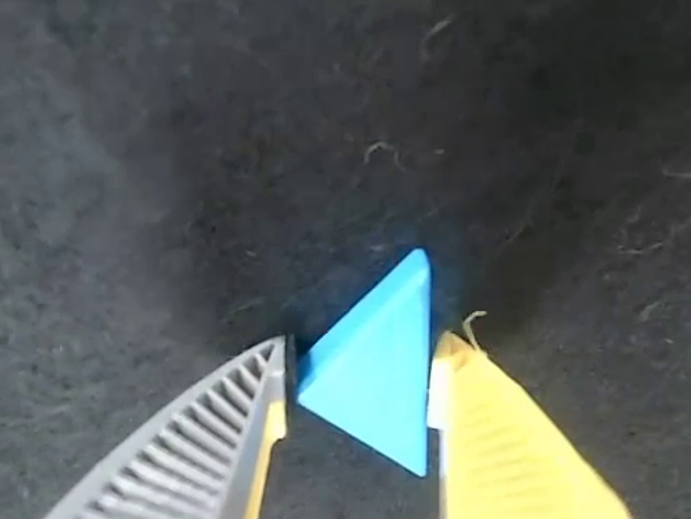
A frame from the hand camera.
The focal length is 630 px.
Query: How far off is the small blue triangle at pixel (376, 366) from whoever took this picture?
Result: Roughly 125 millimetres from the viewpoint.
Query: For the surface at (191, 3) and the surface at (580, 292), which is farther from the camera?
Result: That's the surface at (580, 292).
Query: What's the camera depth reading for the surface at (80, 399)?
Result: Close to 128 millimetres.
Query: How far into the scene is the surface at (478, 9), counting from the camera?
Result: About 99 millimetres.
